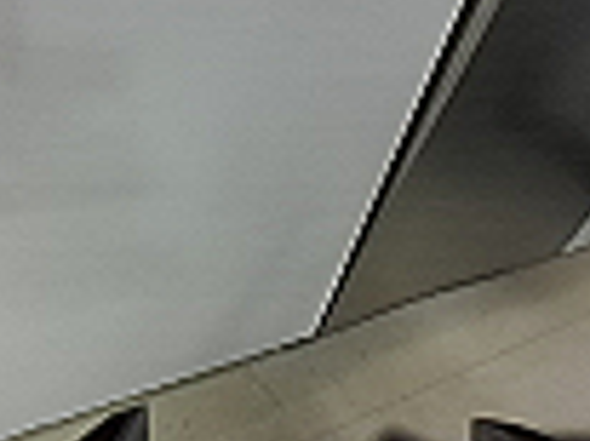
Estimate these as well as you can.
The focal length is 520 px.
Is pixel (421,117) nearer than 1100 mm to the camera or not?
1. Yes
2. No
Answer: 1. Yes
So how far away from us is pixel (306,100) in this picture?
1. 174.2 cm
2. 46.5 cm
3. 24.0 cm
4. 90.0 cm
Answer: 2. 46.5 cm
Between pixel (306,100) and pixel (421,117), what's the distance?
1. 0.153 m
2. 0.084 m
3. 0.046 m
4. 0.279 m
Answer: 1. 0.153 m
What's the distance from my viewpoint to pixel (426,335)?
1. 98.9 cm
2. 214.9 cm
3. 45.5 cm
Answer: 1. 98.9 cm
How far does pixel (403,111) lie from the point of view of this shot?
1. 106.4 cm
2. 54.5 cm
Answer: 2. 54.5 cm
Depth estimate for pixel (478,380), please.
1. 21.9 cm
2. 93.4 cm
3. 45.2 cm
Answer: 2. 93.4 cm
